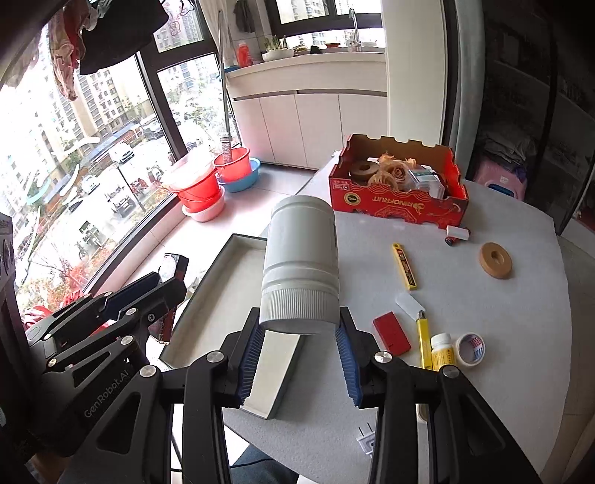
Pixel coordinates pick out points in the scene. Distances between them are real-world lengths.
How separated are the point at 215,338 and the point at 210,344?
0.014 m

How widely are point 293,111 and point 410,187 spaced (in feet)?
3.661

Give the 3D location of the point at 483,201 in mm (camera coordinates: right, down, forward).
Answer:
(480, -138, 449)

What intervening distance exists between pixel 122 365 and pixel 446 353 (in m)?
0.337

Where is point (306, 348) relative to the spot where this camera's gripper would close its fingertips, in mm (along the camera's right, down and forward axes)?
(9, 103, 194)

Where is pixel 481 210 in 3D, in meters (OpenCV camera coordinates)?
(0.454, -0.112, 0.434)

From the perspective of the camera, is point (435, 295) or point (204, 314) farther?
point (204, 314)

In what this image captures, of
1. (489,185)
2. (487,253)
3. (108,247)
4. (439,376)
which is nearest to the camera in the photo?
(439,376)

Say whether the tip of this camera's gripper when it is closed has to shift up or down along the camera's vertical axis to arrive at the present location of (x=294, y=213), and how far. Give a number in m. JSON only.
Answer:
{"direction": "up", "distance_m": 0.058}

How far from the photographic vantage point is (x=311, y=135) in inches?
51.79

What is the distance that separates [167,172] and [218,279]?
1227 mm

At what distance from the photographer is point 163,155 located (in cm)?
130.8

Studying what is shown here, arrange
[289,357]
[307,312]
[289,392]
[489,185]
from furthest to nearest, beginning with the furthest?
1. [489,185]
2. [289,357]
3. [289,392]
4. [307,312]

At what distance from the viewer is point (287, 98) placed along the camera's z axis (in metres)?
1.173

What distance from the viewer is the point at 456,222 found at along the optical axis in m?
0.391

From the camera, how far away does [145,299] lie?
0.115 m

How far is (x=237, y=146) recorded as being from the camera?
1.748 meters

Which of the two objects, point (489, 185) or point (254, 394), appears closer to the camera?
point (254, 394)

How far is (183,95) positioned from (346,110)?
3.700 feet

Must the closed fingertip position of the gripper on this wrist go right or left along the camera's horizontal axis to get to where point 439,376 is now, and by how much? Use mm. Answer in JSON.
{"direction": "right", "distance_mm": 51}

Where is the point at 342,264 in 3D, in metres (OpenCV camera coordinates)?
(0.077, 0.017, 0.411)

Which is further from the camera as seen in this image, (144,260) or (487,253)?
(144,260)

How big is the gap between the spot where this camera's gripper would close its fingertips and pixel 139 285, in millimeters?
121

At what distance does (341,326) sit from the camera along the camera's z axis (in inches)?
4.10

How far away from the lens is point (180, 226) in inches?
58.98

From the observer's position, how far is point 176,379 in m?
0.068

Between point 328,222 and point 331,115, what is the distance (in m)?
1.292
